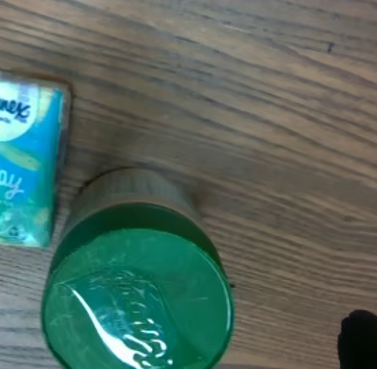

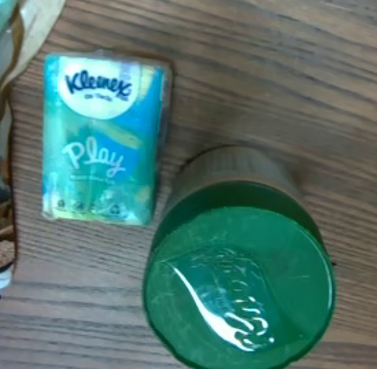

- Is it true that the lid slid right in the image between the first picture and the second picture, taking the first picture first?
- yes
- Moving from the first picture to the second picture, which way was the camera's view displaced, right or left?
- left
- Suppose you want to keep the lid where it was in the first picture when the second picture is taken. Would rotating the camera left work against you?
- yes
